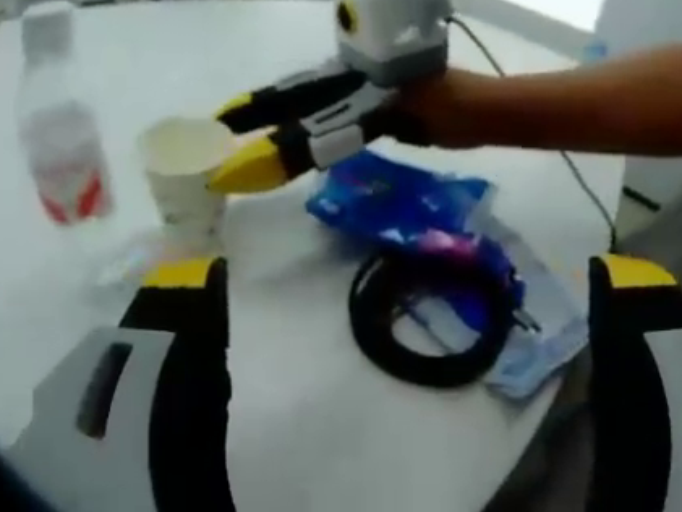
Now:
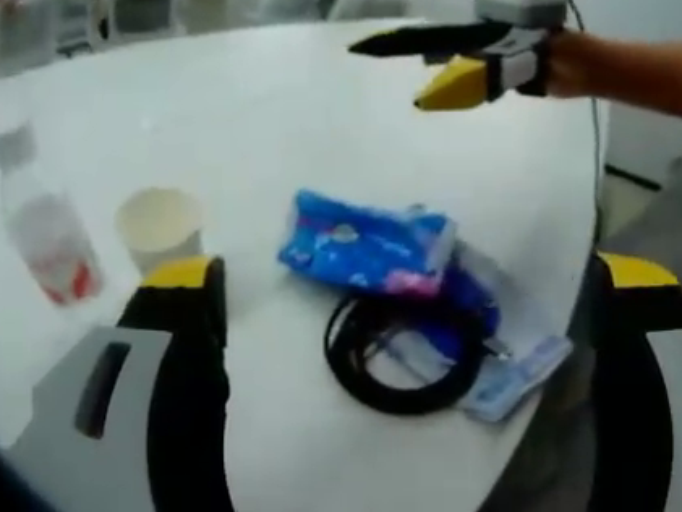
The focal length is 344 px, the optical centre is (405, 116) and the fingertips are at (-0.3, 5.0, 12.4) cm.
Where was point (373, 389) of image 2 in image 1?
[396, 353]
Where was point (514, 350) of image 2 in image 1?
[542, 326]
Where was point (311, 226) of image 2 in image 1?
[342, 179]
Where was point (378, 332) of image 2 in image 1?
[403, 296]
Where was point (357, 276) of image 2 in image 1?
[391, 231]
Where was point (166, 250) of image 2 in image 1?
[189, 175]
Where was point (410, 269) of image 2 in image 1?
[448, 229]
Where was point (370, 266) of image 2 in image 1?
[405, 222]
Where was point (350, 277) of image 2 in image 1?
[384, 232]
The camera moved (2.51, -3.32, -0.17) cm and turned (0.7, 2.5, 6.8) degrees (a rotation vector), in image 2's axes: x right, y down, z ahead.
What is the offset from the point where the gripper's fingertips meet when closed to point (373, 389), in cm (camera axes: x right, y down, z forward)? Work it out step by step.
In image 1: (396, 353)
Lens distortion: too large to triangulate
Estimated depth ≈ 17.0 cm
Right of the camera ≈ -2.1 cm
Down from the camera ≈ 17.6 cm
From the fingertips = (right, down, depth) - fingertips = (-2.1, 17.6, 17.0) - (-0.3, 5.0, 12.4) = (-1.8, 12.6, 4.6) cm
Is that point where the fingertips would close? no
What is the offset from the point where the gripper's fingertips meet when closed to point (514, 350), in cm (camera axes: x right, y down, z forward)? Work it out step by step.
In image 1: (542, 326)
Lens distortion: too large to triangulate
Estimated depth ≈ 20.8 cm
Right of the camera ≈ 8.3 cm
Down from the camera ≈ 17.8 cm
From the fingertips = (right, down, depth) - fingertips = (8.3, 17.8, 20.8) - (-0.3, 5.0, 12.4) = (8.6, 12.8, 8.4) cm
Is that point where the fingertips would close? no
